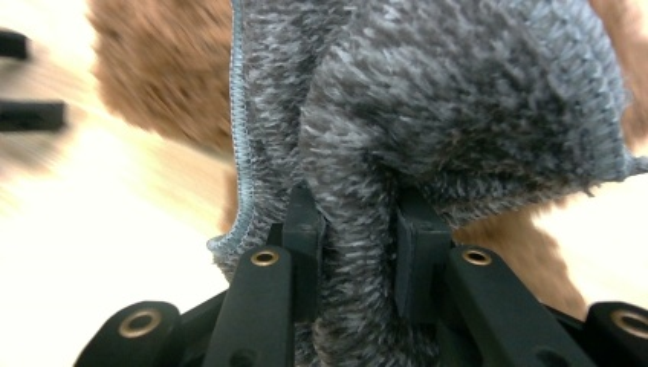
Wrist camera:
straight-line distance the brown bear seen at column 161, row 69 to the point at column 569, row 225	0.23 m
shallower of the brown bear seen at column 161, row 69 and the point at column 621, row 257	the brown bear seen at column 161, row 69
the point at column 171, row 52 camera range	0.14 m
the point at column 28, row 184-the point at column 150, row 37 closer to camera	the point at column 150, row 37
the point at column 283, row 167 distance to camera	0.10 m
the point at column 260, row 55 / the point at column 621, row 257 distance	0.22 m
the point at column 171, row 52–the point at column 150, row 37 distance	0.01 m
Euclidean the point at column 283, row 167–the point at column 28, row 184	0.25 m
